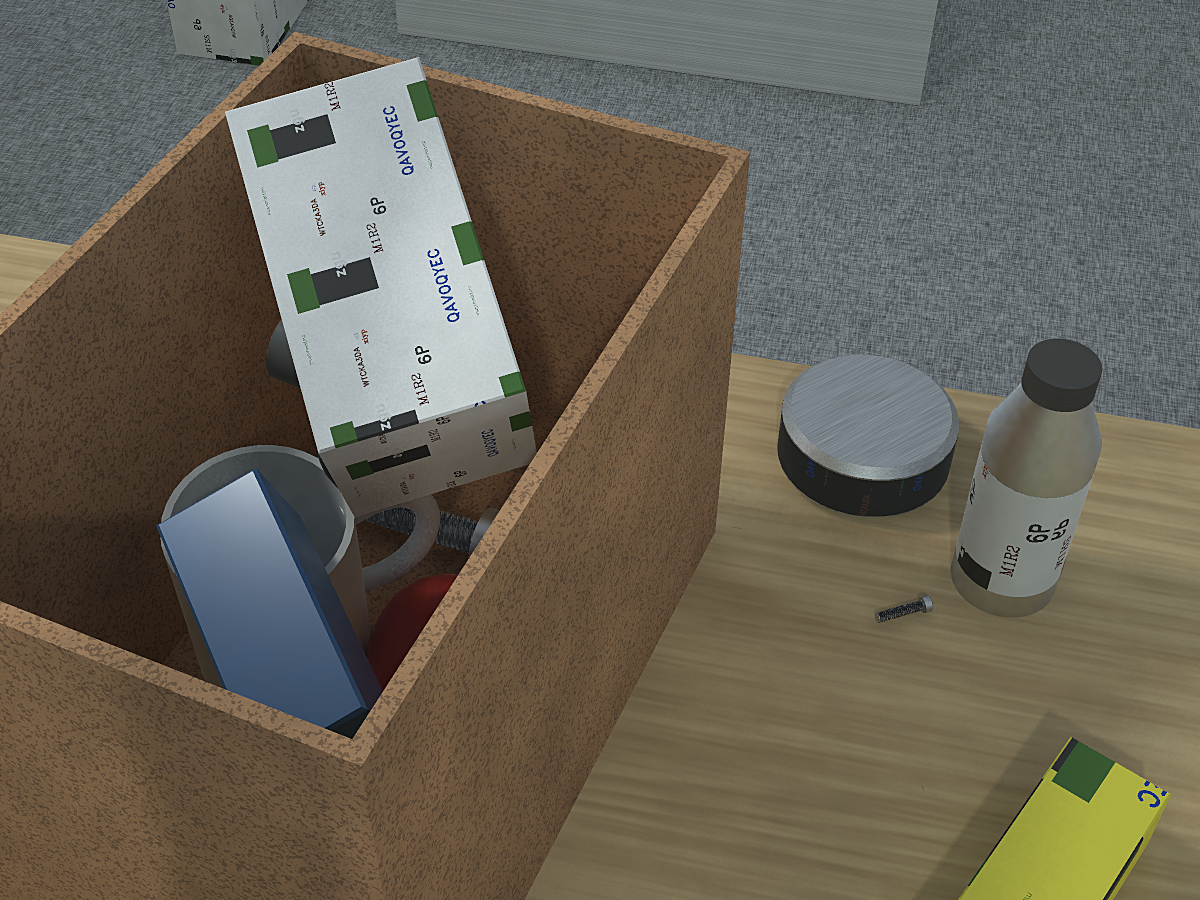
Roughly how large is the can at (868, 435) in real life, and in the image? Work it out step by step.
True span ≈ 8.2 cm
Endpoints: (780, 424), (954, 447)
Span in the image = √((954 - 780)² + (447 - 424)²) = 176 px
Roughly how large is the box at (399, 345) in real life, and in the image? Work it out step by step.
True span ≈ 14.6 cm
Endpoints: (325, 83), (441, 490)
Span in the image = √((441 - 325)² + (490 - 83)²) = 423 px
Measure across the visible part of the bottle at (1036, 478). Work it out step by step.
True span ≈ 4.8 cm
Endpoints: (977, 460), (1086, 495)
Span in the image = √((1086 - 977)² + (495 - 460)²) = 114 px
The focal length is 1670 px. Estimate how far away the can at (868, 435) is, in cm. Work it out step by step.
Distance from the camera = focal length · true span / span in the image = 1670 · 8.2 / 176 = 77.8 cm
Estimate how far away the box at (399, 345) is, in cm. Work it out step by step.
Distance from the camera = focal length · true span / span in the image = 1670 · 14.6 / 423 = 57.6 cm
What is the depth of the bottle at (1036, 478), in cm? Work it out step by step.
Distance from the camera = focal length · true span / span in the image = 1670 · 4.8 / 114 = 70.3 cm
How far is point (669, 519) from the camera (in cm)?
69.4
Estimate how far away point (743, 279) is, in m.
2.31
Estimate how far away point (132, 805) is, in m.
0.52
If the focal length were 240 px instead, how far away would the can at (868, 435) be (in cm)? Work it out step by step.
Distance from the camera = focal length · true span / span in the image = 240 · 8.2 / 176 = 11.2 cm
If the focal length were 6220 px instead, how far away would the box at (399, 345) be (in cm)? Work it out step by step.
Distance from the camera = focal length · true span / span in the image = 6220 · 14.6 / 423 = 214.7 cm
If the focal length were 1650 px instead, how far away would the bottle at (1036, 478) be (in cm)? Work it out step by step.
Distance from the camera = focal length · true span / span in the image = 1650 · 4.8 / 114 = 69.5 cm
